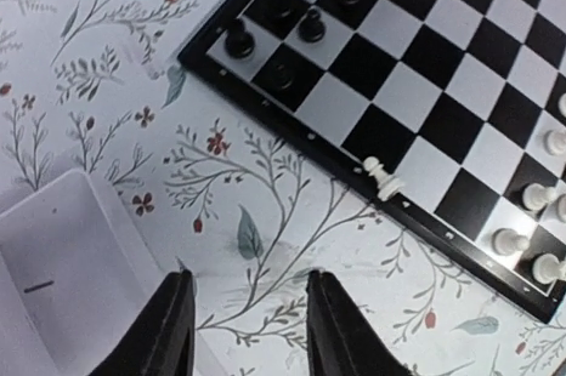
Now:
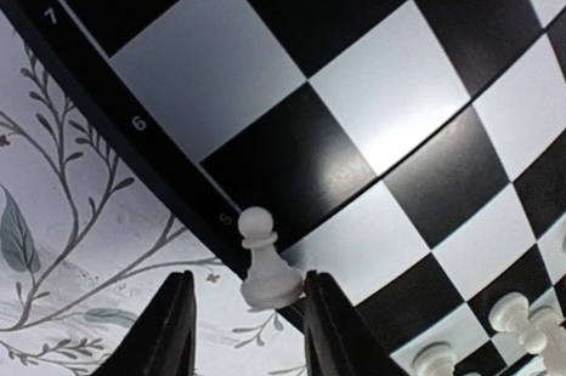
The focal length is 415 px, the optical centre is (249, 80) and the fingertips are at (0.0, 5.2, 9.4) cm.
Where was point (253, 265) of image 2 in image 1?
[377, 182]
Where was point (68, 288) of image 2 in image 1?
[281, 260]
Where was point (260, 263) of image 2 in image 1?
[380, 178]
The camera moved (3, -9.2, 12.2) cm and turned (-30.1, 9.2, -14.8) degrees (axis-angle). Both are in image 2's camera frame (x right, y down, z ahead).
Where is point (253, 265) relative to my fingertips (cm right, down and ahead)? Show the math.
Same point in image 1: (377, 182)
Lens distortion: noticeable, but triangulation still works here
Without the rotation = (377, 182) rotated by (30.1, -9.2, 14.8) degrees = (305, -19)
Shift in y = -19 - 265 = -284 px
Pixels from centre = -19 - 80 = -99 px
Depth = (focal length · move down - pixels from centre · move ahead) / shift = (415 · (-9.2) - (-99) · 12.2) / (-284) = (-3818 - (-1207.8)) / (-284) = -2610.2 / (-284) = 9.2 cm
Right of the camera ≈ 0.1 cm
Down from the camera ≈ 4.4 cm
From the fingertips = (right, down, depth) - fingertips = (0.1, 4.4, 9.2) - (0.0, 5.2, 9.4) = (0.1, -0.8, -0.2) cm
Between the fingers? yes
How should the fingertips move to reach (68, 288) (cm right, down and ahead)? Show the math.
Same point in image 1: (281, 260)
Lens distortion: noticeable, but triangulation still works here
Without the rotation = (281, 260) rotated by (30.1, -9.2, 14.8) degrees = (197, 27)
Shift in y = 27 - 288 = -261 px
Pixels from centre = 27 - 80 = -53 px
Depth = (focal length · move down - pixels from centre · move ahead) / shift = (415 · (-9.2) - (-53) · 12.2) / (-261) = (-3818 - (-646.6)) / (-261) = -3171.4 / (-261) = 12.2 cm
Right of the camera ≈ -6.3 cm
Down from the camera ≈ 7.2 cm
From the fingertips = (right, down, depth) - fingertips = (-6.3, 7.2, 12.2) - (0.0, 5.2, 9.4) = (-6.3, 2.0, 2.8) cm
Between the fingers? no
